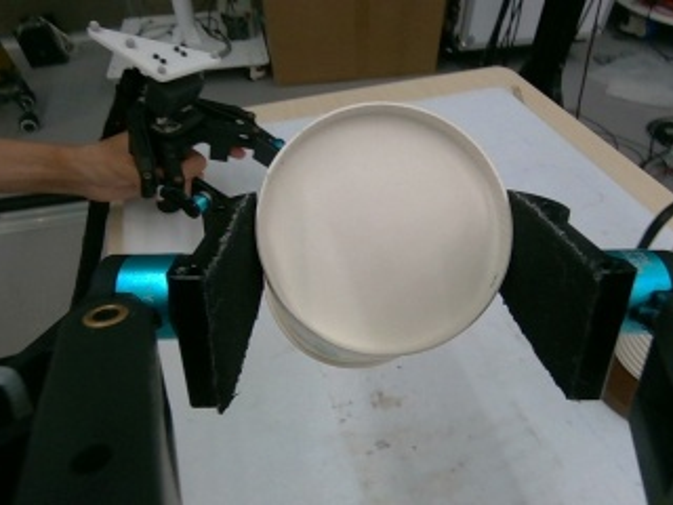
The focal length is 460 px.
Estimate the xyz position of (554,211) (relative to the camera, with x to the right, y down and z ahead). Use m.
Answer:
(0.047, -0.009, 0.096)

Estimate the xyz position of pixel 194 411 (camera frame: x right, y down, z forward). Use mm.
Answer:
(-98, 110, 317)

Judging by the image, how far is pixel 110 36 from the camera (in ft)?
1.09

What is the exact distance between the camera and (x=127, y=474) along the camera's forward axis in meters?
0.05

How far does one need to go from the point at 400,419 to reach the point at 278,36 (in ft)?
5.89

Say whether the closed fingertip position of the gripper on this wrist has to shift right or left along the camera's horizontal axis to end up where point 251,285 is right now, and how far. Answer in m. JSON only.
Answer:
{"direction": "left", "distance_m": 0.029}

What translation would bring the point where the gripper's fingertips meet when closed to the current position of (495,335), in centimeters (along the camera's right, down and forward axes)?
(11.3, 5.8, 24.2)

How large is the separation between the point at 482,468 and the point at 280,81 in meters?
1.88

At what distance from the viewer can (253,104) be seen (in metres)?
1.85

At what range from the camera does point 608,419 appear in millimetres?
306

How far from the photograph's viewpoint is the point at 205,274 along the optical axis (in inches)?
3.00

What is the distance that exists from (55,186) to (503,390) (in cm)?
41.4

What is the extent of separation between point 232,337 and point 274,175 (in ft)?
0.12

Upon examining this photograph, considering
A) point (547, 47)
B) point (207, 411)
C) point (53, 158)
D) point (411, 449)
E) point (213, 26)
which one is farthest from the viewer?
point (213, 26)

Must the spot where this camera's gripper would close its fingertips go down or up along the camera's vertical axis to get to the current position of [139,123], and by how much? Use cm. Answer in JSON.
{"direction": "up", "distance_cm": 10.9}

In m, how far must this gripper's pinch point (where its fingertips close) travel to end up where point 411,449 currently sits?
0.22

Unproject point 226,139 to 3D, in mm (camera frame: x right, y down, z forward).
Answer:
(-98, -101, 410)

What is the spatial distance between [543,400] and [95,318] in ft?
1.05

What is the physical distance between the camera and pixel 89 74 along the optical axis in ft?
6.93

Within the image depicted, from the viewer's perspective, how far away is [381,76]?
2002 mm

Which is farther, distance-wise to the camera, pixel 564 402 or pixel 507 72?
pixel 507 72

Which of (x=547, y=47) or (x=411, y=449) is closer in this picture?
(x=411, y=449)

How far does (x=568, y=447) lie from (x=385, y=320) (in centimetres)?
26.7

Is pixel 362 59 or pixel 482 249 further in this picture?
pixel 362 59

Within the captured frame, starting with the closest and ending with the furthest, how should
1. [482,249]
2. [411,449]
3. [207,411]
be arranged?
[482,249], [411,449], [207,411]

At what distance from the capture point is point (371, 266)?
0.10 meters

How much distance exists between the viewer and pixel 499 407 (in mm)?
314
